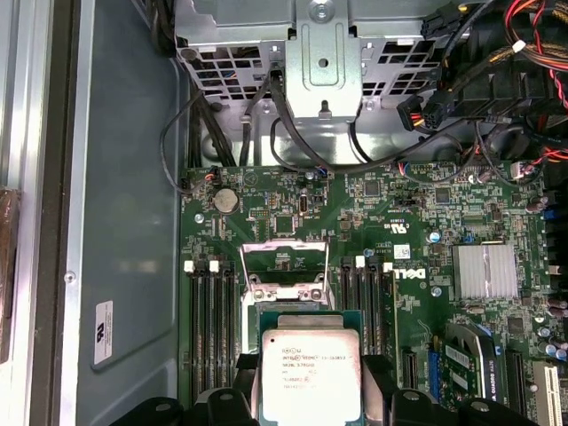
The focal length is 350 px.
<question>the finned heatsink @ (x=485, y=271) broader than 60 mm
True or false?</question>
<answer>False</answer>
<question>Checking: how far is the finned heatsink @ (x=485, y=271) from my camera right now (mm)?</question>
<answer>274 mm</answer>
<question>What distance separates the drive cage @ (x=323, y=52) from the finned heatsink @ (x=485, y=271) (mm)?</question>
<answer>205 mm</answer>
